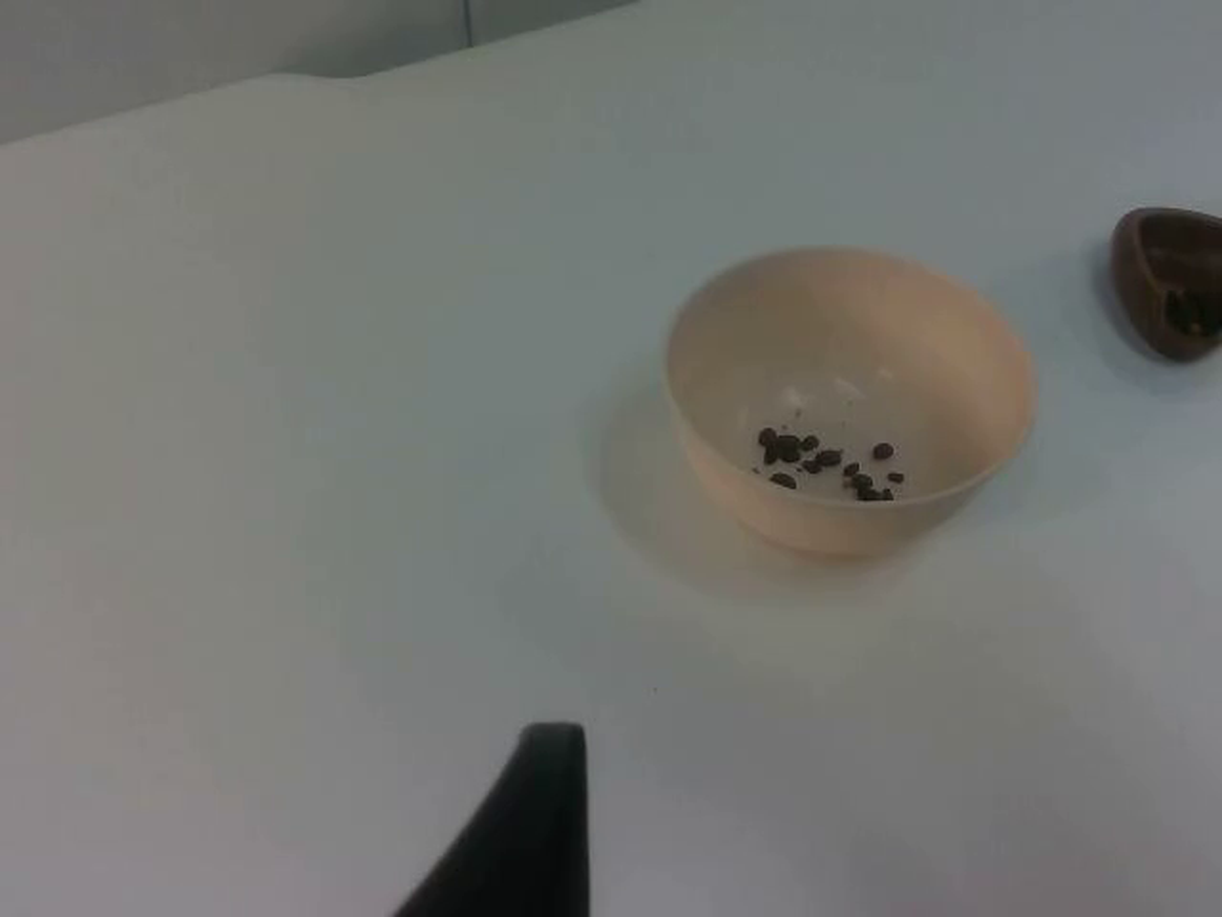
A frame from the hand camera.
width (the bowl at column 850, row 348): 142 millimeters
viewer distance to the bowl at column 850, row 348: 529 millimeters
